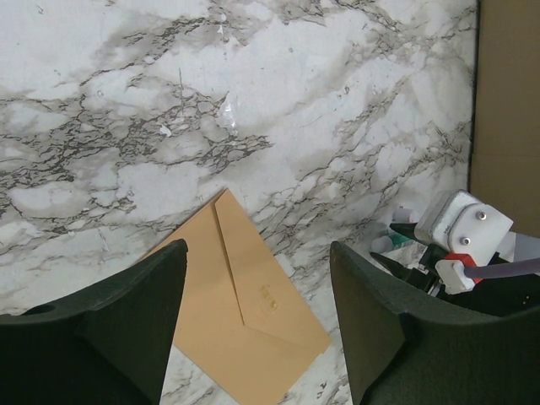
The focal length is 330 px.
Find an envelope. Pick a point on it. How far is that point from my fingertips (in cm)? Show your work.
Where the fingertips would meet: pixel (257, 248), depth ~ 14.9 cm
Envelope: pixel (248, 329), depth ~ 30.3 cm
Forward = object depth - fingertip depth = 30.3 - 14.9 = 15.4 cm
Right of the fingertips ~ -1.6 cm
Down from the fingertips ~ 9.4 cm
Total distance = sqrt(forward**2 + right**2 + down**2) = sqrt(15.4**2 + (-1.6)**2 + 9.4**2) = 18.1 cm
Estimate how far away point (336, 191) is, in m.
0.341
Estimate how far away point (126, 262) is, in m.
0.234
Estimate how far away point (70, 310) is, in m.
0.074
